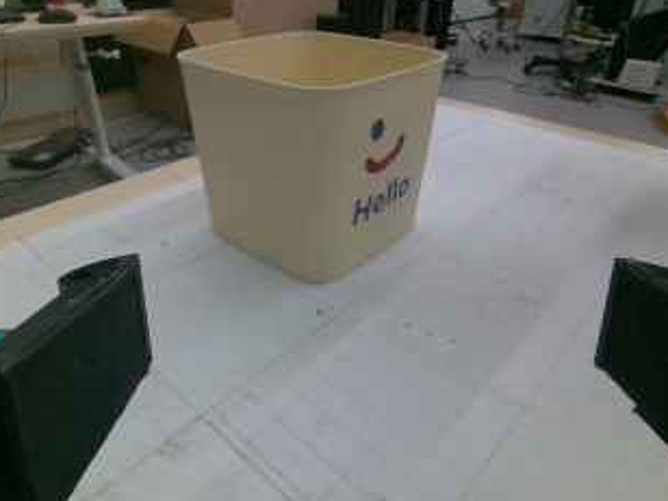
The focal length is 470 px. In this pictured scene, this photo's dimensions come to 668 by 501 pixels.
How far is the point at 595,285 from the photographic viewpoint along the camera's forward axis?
361mm

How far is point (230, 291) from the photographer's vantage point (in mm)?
338

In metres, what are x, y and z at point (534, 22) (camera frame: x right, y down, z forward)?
(1.615, -1.837, 3.796)

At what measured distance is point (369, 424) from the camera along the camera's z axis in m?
0.249

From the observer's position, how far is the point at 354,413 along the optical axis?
25.4 cm

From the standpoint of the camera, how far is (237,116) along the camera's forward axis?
0.307 m

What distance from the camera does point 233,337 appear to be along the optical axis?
0.981ft

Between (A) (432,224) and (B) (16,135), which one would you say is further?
(B) (16,135)

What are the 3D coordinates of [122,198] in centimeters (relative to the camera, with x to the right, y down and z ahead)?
(-21.5, -5.3, 47.3)

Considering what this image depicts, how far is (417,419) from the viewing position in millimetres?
252

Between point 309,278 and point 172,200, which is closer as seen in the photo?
point 309,278

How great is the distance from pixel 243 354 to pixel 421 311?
12.4cm

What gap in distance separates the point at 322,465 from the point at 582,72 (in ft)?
12.674

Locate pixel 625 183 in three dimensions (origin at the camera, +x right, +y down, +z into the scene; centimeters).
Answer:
(31.8, -7.3, 51.6)

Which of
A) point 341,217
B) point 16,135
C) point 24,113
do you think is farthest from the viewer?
point 16,135

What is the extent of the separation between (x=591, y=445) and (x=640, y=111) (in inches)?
133.89

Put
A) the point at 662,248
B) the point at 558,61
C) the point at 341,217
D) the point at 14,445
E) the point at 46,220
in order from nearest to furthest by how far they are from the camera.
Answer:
the point at 14,445, the point at 341,217, the point at 662,248, the point at 46,220, the point at 558,61

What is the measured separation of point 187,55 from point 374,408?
0.907ft

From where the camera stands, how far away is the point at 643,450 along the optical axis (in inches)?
9.51

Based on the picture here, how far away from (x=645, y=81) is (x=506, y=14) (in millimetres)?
1330

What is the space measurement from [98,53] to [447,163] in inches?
69.99

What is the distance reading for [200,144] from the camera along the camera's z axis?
1.161 ft
